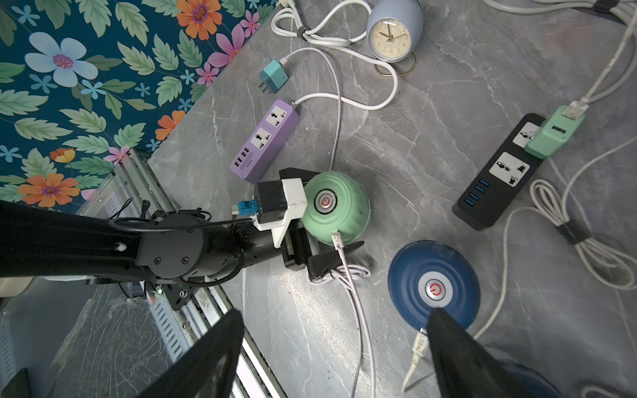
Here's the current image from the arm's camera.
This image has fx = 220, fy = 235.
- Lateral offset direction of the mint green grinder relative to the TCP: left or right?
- right
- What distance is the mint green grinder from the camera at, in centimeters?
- 27.0 centimeters
